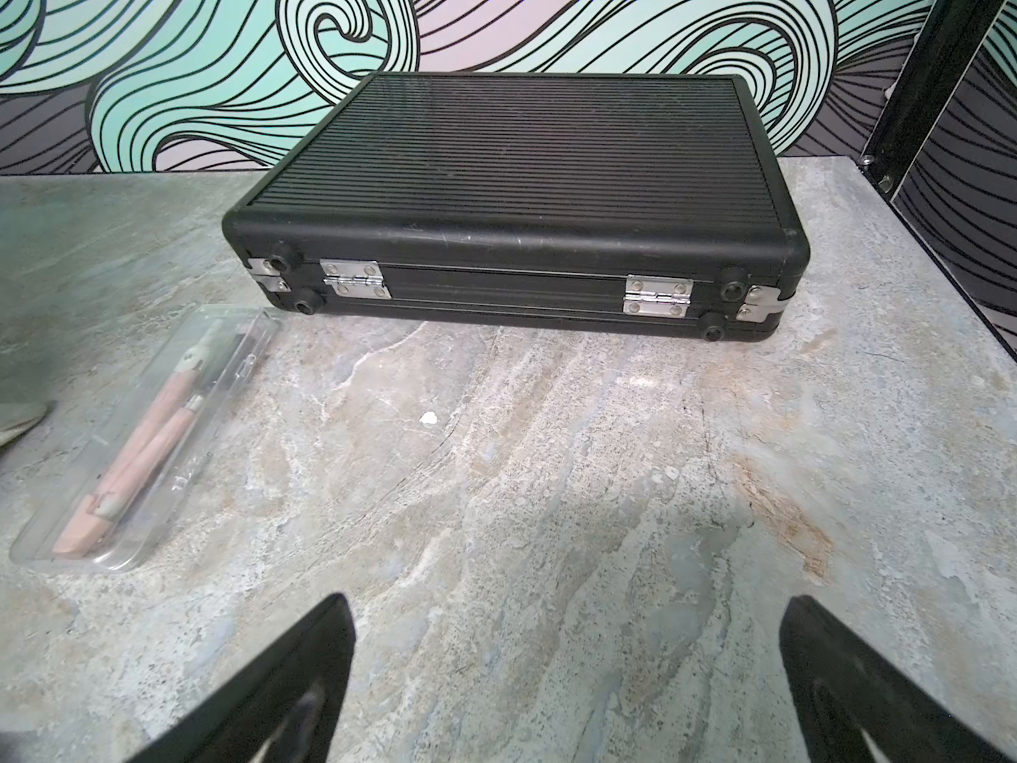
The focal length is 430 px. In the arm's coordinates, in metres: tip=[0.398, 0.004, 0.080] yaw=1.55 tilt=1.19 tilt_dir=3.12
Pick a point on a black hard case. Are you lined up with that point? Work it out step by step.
Black hard case: at (514, 198)
Going straight down, the gripper lands at: (563, 682)
Gap right in the image: about -0.027 m
Gap up in the image: about 0.198 m
Image right, in the arm's axes = (cos(yaw), sin(yaw)) = (cos(1.55), sin(1.55)) = (0.021, 1.000)
Image up, in the arm's axes = (-sin(yaw), cos(yaw)) = (-1.000, 0.021)
Move = gap right * image right + gap up * image up = -0.027 * (0.021, 1.000) + 0.198 * (-1.000, 0.021) = (-0.199, -0.023) m
Target = tip + move = (0.398, 0.004) + (-0.199, -0.023) = (0.199, -0.019) m
Length of the move = sqrt((-0.199)^2 + (-0.023)^2) = 0.200 m
Lined up (within 0.02 m)? 0.200 >= 0.02, so no
